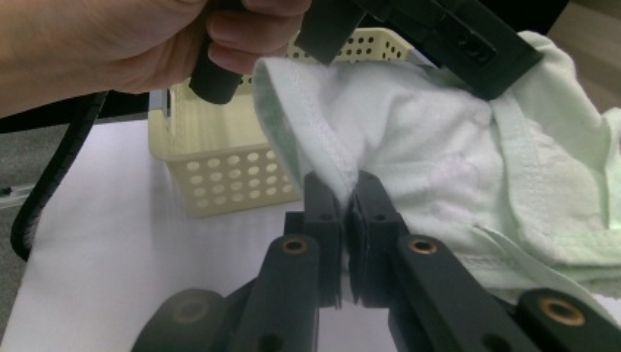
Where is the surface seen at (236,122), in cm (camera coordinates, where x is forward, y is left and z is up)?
(38.3, 8.8, 6.4)

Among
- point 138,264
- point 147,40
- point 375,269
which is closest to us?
point 375,269

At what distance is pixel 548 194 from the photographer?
11.0 centimetres

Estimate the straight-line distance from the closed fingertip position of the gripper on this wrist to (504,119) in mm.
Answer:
80

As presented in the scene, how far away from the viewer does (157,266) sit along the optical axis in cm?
25.5

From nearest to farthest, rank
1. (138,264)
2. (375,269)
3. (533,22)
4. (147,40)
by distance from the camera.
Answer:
1. (375,269)
2. (147,40)
3. (138,264)
4. (533,22)

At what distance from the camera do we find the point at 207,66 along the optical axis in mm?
159

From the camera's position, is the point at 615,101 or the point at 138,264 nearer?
the point at 138,264

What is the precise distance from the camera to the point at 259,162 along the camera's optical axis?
0.25 m

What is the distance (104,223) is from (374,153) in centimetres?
26.3

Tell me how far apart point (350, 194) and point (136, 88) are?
0.411 feet

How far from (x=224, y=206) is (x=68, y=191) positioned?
0.510 ft

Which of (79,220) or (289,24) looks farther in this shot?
(79,220)

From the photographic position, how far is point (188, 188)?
0.824 ft

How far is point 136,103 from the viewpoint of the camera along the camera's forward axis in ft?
3.99

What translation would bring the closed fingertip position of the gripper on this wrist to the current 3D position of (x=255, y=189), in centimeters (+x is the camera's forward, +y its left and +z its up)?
(16.5, 5.6, -0.6)

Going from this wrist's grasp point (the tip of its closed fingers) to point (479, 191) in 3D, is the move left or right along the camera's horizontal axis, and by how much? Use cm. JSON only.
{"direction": "right", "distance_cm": 5.4}

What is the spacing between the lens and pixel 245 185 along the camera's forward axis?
0.887 feet

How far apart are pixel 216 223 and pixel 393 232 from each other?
23.8 cm

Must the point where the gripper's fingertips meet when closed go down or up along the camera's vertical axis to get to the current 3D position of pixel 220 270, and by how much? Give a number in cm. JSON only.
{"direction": "down", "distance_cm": 7.0}

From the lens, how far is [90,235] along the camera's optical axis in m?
0.27

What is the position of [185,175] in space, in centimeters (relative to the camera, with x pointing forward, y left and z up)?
(23.8, 9.3, 0.0)

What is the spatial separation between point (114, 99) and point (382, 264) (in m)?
1.38

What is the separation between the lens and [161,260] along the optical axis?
258 millimetres

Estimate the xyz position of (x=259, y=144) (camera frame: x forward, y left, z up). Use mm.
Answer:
(242, 38, 23)

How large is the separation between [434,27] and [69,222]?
316 mm

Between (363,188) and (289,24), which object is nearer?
(363,188)
